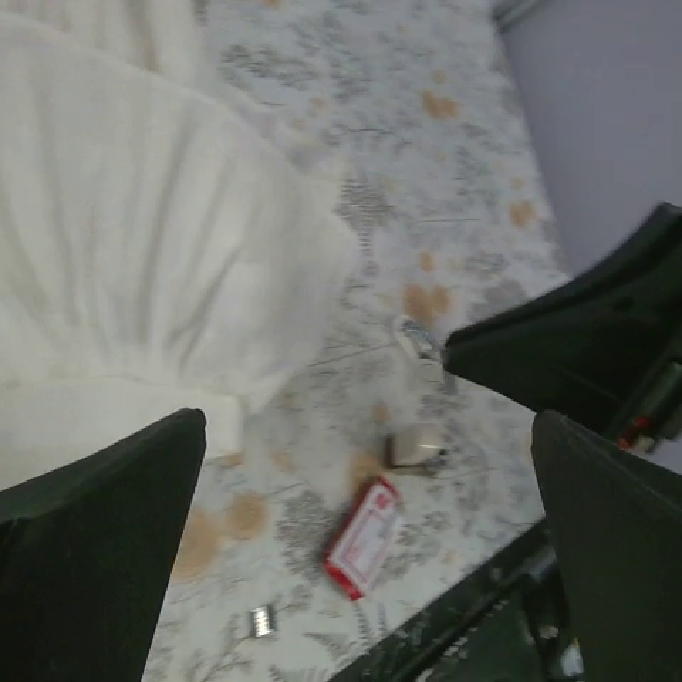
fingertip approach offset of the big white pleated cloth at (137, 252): 5.7 inches.
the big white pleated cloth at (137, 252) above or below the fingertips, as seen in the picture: Above.
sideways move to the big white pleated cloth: Left by 4.9 inches.
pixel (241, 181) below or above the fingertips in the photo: Above.
